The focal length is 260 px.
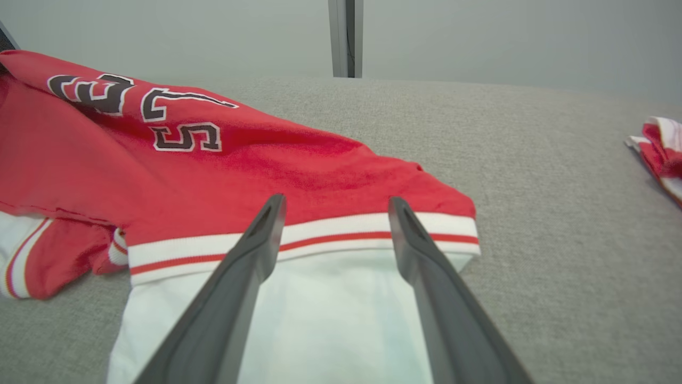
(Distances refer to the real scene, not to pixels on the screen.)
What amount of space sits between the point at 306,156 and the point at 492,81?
579mm

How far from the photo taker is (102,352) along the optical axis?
110 mm

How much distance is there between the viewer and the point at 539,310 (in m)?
0.11

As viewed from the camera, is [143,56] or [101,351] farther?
[143,56]

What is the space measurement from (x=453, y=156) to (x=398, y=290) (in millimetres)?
115

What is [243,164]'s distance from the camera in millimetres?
173

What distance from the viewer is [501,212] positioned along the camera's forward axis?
15.1 centimetres

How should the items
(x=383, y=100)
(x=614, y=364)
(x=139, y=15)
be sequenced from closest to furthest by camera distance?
(x=614, y=364) → (x=383, y=100) → (x=139, y=15)

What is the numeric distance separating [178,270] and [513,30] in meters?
0.66

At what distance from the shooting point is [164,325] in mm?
107

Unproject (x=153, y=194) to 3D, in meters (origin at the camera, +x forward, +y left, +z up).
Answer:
(0.149, 0.109, -0.003)

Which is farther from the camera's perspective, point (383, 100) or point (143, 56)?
point (143, 56)

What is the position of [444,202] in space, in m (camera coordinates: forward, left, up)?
(0.136, -0.054, -0.007)

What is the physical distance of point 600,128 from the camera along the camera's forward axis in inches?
8.63

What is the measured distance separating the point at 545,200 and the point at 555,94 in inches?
7.90

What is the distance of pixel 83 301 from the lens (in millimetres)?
125

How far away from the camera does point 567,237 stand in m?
0.14

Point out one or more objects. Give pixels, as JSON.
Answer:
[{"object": "striped band", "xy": [337, 227]}]
